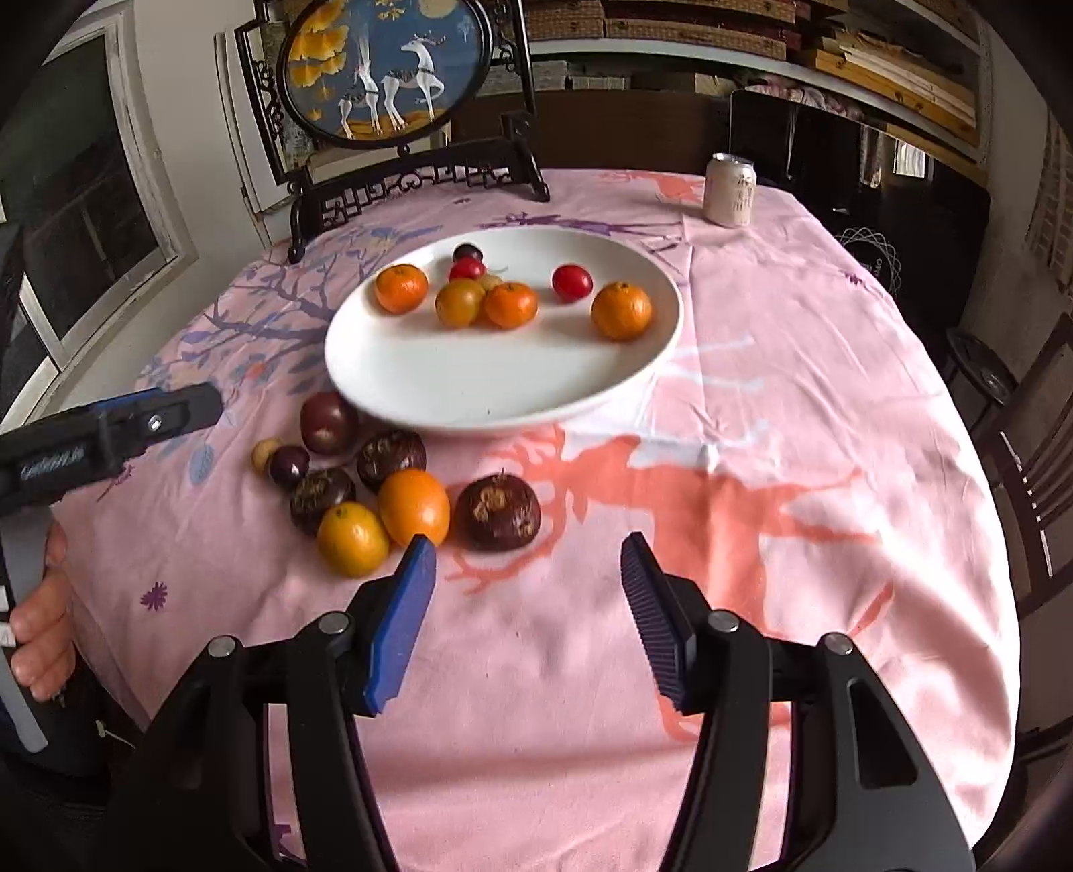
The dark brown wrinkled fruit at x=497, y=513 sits 18 cm from the camera.
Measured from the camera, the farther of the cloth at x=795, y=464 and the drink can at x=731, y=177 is the drink can.
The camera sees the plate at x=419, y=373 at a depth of 27 cm.
